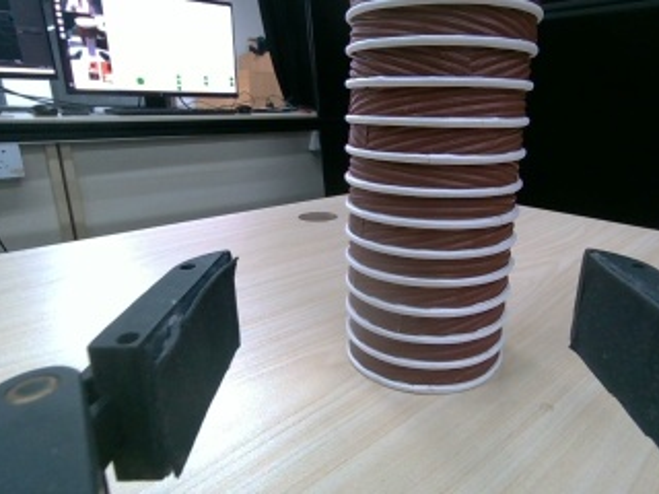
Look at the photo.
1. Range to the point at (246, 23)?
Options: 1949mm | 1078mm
1949mm
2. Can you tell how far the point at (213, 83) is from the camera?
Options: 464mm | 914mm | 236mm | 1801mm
1801mm
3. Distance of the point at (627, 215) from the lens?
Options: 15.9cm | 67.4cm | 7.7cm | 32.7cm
67.4cm
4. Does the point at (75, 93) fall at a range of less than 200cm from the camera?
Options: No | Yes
Yes
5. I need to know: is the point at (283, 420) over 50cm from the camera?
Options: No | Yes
No
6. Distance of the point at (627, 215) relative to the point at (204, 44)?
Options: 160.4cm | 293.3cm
160.4cm
